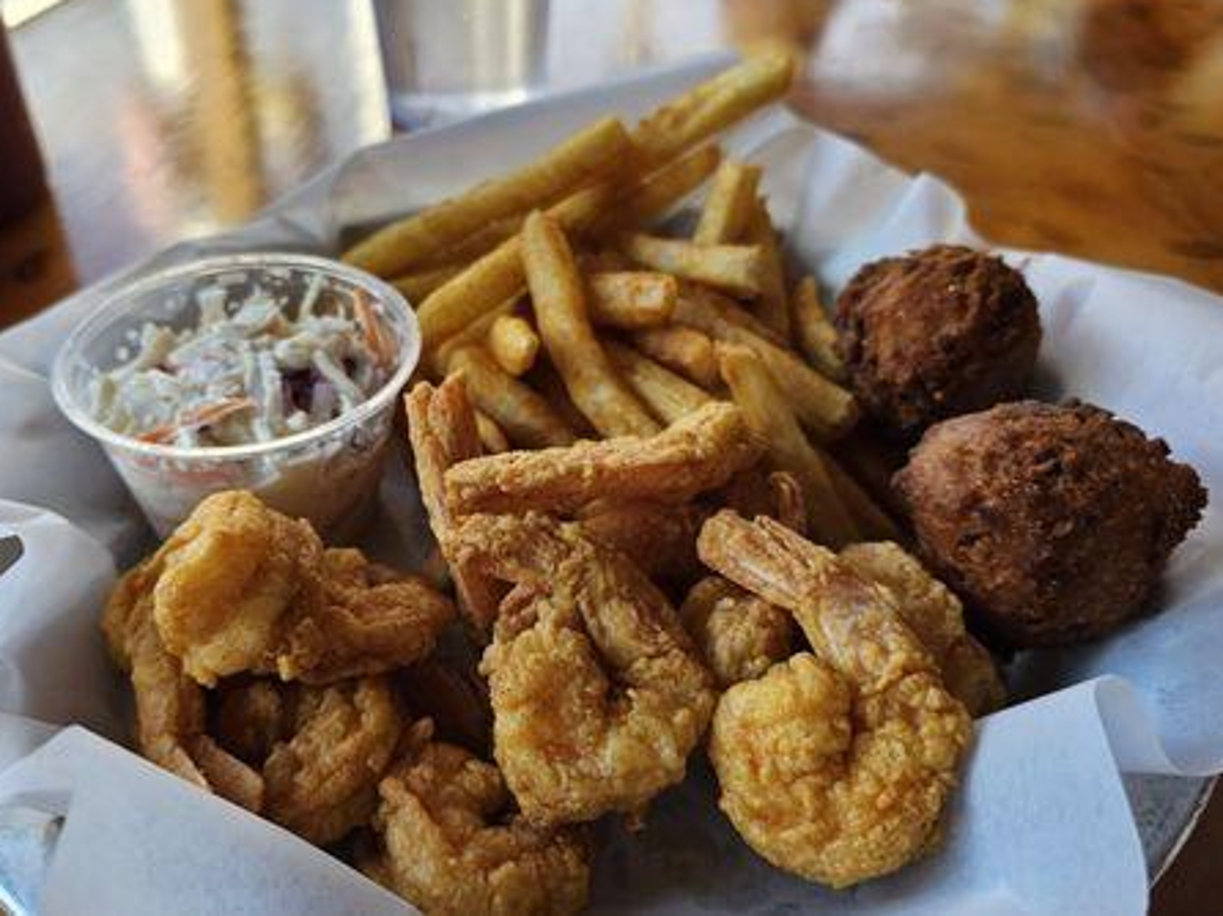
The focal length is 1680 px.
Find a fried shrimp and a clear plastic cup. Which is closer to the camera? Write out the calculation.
Fried shrimp: at (832, 717), depth ≈ 28.5 cm
Clear plastic cup: at (259, 467), depth ≈ 35.4 cm
Depths: 28.5 < 35.4
Closer to the camera: fried shrimp
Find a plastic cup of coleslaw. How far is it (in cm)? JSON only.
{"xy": [259, 382], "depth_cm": 36.9}
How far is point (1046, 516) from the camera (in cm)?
31.5
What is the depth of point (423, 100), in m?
0.534
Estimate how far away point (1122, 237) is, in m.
0.476
